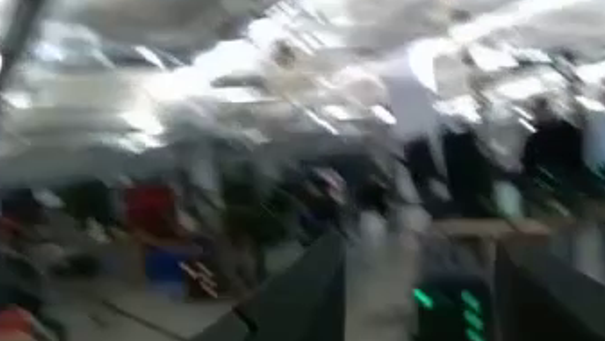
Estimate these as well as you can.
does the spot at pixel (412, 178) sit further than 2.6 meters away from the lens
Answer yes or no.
yes
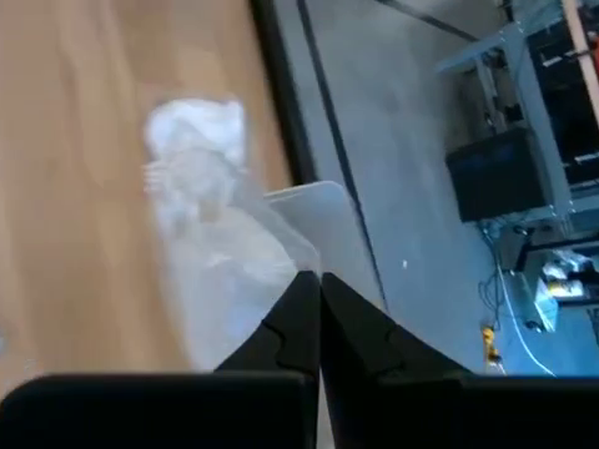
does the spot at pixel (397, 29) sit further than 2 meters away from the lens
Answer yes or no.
yes
